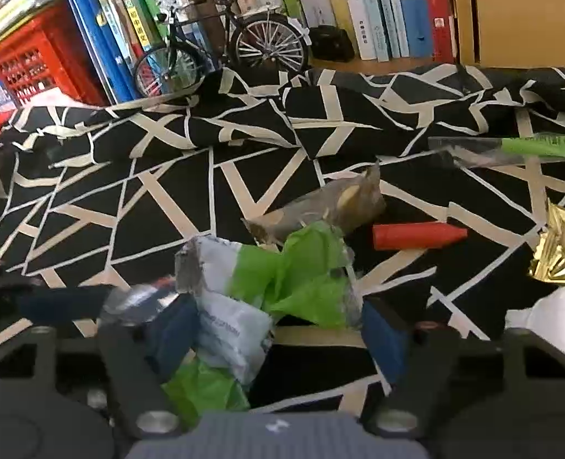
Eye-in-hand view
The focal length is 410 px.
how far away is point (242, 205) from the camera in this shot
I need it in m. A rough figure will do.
0.24
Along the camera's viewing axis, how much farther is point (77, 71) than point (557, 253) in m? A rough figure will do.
0.24
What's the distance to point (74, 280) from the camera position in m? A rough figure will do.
0.24
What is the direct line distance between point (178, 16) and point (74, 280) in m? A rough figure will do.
0.25
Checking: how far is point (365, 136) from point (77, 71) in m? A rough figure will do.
0.32
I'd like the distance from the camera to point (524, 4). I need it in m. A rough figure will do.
0.22
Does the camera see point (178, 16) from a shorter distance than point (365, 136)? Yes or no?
No.
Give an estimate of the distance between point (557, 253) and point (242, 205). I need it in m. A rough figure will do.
0.17
